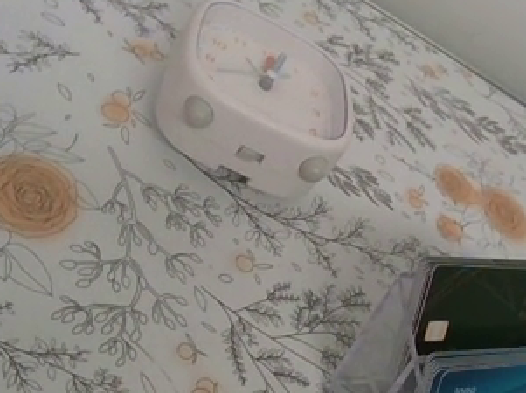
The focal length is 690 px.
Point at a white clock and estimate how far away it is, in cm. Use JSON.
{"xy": [254, 98], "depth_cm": 32.3}
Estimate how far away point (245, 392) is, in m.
0.28
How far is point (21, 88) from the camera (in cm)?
30.6
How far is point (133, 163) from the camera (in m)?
0.32
